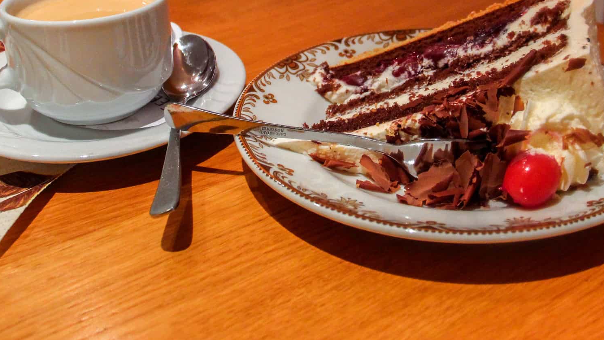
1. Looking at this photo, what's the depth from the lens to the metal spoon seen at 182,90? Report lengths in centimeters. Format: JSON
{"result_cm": 48.2}
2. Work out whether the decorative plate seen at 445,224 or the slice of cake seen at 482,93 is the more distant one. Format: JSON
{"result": "slice of cake"}
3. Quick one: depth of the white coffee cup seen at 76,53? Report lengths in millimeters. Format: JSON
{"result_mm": 427}
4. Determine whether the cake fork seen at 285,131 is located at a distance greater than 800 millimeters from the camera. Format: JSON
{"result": false}
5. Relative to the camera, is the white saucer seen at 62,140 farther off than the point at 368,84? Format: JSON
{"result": false}
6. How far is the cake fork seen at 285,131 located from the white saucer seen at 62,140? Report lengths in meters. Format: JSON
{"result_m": 0.103}
